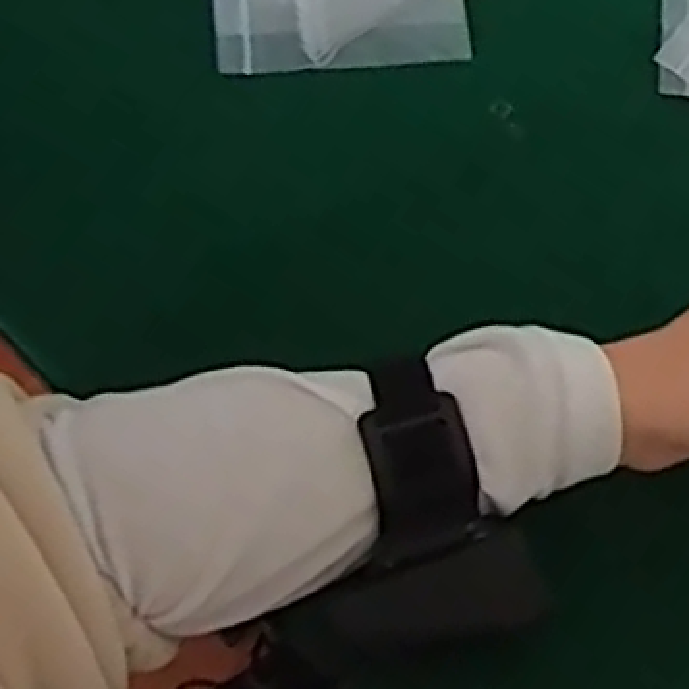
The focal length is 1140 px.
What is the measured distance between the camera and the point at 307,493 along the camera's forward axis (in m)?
0.38

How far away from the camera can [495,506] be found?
1.323 ft

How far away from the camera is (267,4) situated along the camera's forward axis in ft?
1.74

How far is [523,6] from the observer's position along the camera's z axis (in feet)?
1.80

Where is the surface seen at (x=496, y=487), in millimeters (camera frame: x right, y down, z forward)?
(53, 49, 403)

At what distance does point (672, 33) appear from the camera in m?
0.54

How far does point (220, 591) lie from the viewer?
0.39 meters

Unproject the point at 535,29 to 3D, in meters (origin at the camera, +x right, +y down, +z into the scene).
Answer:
(0.094, -0.154, 0.543)

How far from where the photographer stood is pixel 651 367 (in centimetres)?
40.6

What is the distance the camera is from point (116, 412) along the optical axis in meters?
0.41

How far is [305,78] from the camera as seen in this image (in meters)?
0.54

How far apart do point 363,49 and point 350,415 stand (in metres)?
0.22

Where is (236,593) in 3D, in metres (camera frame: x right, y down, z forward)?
(-0.035, 0.081, 0.394)
